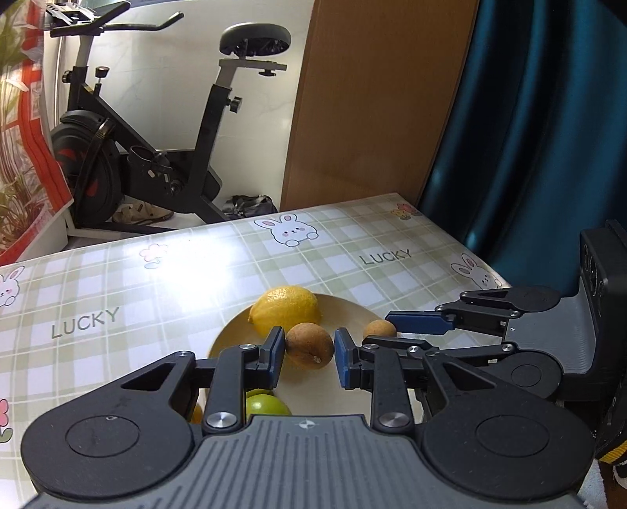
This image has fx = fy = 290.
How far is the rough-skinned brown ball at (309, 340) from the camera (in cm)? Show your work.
Actual size ≈ 2.4 cm
Endpoints: (309, 322), (309, 369)
Apparent size = 369 − 322 = 47 px
Distance = focal length × actual size / apparent size = 290 × 2.4 / 47 = 14.8 cm
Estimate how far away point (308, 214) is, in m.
0.479
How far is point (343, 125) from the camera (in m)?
0.521
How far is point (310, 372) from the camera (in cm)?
25.5
